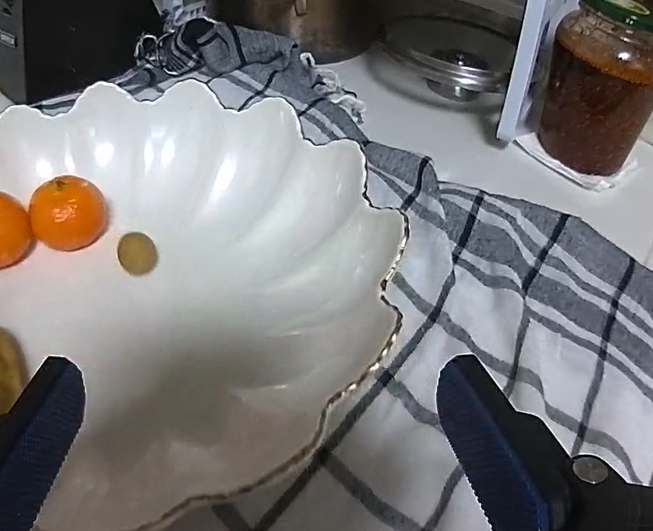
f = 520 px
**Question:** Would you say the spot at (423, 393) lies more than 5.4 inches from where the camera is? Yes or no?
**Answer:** yes

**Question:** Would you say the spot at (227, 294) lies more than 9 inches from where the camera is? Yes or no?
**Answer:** yes

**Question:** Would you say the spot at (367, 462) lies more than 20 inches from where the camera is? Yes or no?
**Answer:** no

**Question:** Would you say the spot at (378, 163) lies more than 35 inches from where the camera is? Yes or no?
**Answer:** no

